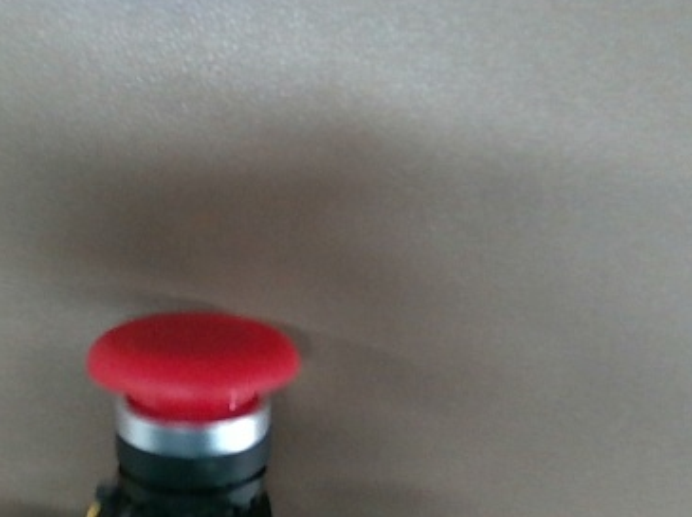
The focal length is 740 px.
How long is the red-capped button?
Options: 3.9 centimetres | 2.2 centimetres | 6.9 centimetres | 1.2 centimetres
3.9 centimetres
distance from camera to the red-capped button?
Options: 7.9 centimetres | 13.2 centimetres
13.2 centimetres
